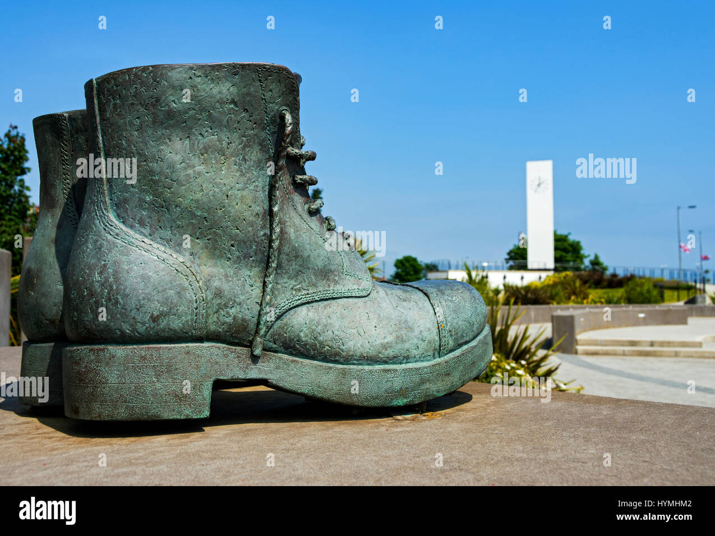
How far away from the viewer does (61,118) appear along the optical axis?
2398mm

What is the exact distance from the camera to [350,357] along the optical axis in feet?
6.75

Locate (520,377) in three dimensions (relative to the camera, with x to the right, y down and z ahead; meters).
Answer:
(1.28, 0.86, 4.69)

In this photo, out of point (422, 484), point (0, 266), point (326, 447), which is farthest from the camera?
point (0, 266)

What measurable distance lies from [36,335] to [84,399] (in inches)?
25.0

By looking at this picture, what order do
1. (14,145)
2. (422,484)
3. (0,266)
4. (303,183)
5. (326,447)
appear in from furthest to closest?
1. (14,145)
2. (0,266)
3. (303,183)
4. (326,447)
5. (422,484)

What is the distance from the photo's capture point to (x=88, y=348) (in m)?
1.85

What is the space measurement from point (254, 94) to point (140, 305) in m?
0.80

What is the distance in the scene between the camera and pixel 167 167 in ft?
6.55

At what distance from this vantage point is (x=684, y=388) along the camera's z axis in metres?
7.12

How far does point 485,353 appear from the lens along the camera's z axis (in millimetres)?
2408

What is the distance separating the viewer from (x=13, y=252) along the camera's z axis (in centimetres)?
1106

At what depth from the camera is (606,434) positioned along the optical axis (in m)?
1.93

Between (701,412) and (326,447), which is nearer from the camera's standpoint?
(326,447)

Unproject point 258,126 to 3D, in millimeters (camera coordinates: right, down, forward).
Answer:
(-340, -487, 2054)

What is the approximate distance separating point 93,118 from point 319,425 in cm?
132

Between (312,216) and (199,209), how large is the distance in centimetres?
42

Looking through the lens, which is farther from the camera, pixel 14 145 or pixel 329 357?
pixel 14 145

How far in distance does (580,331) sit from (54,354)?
1237 centimetres

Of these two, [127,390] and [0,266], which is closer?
[127,390]

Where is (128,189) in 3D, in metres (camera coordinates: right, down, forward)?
(-0.77, -0.26, 2.00)

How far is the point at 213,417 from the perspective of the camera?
2299mm
